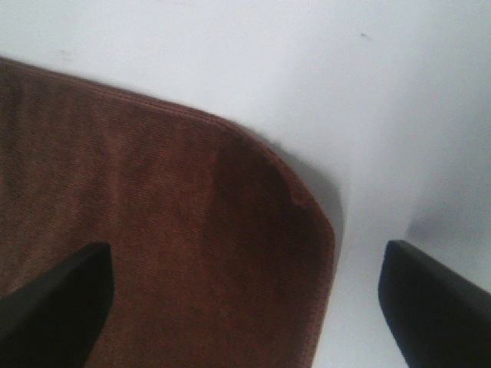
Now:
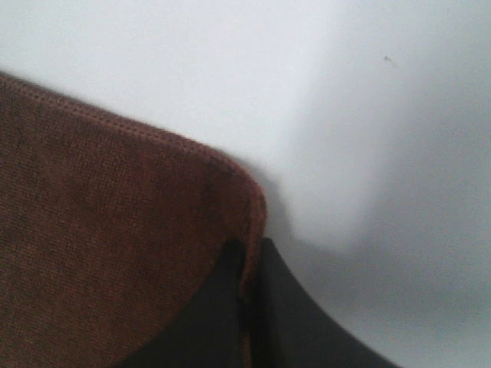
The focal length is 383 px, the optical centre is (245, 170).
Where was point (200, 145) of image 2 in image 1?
[218, 118]
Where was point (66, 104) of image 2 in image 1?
[120, 94]
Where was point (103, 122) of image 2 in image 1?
[147, 105]
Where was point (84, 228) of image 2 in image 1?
[138, 187]
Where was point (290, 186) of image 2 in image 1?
[292, 145]
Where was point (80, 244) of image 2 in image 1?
[137, 199]
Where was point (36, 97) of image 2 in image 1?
[99, 91]
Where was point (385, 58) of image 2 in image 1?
[362, 35]
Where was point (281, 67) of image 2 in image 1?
[279, 51]
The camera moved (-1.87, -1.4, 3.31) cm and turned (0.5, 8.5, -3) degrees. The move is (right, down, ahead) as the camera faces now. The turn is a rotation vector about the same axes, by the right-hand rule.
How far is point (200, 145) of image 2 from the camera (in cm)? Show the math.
Match in image 1: (218, 118)
Lens distortion: small
Without the rotation = (218, 118) rotated by (-0.5, -8.5, 3) degrees = (163, 117)
Parallax in x = 163 - 200 = -37 px
Pixels from centre = 163 - 245 = -82 px
Depth = (focal length * move right - pixels from centre * move ahead) / parallax = (383 * (-1.87) - (-82) * 3.31) / (-37) = (-716.21 - (-271.42)) / (-37) = -444.79 / (-37) = 12.0 cm
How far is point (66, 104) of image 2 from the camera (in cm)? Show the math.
Match in image 1: (120, 94)
Lens distortion: small
Without the rotation = (120, 94) rotated by (-0.5, -8.5, 3) degrees = (58, 85)
Parallax in y = 85 - 104 = -19 px
Pixels from centre = 85 - 170 = -85 px
Depth = (focal length * move down - pixels from centre * move ahead) / parallax = (383 * (-1.4) - (-85) * 3.31) / (-19) = (-536.2 - (-281.35)) / (-19) = -254.85 / (-19) = 13.4 cm
